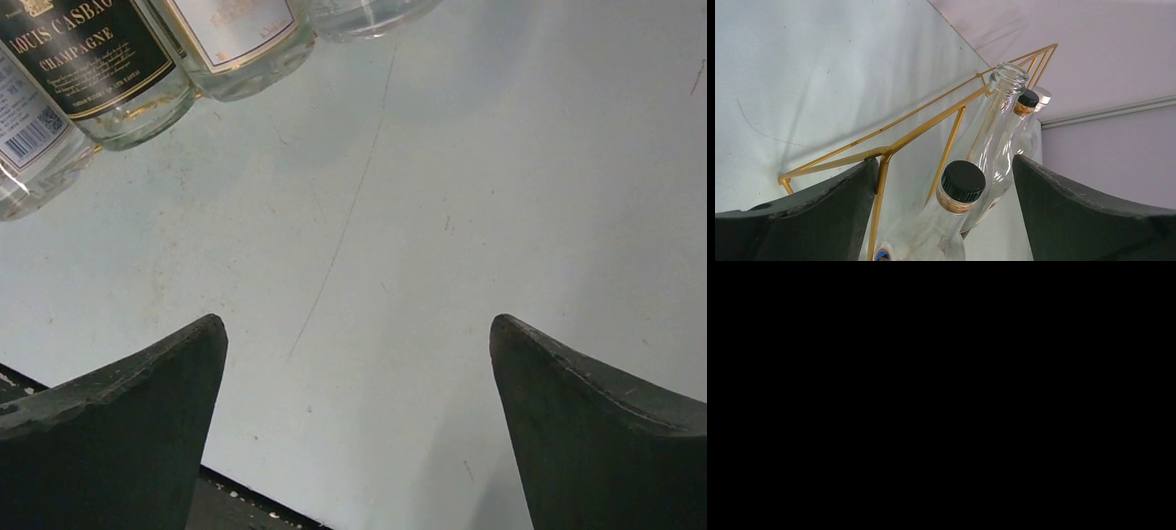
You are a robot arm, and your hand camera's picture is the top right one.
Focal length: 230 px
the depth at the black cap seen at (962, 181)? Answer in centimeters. 14.6
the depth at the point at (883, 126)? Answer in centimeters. 37.7
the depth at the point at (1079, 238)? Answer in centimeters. 7.4
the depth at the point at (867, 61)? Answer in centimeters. 37.6
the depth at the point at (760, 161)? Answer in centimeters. 24.7
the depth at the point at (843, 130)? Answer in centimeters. 32.4
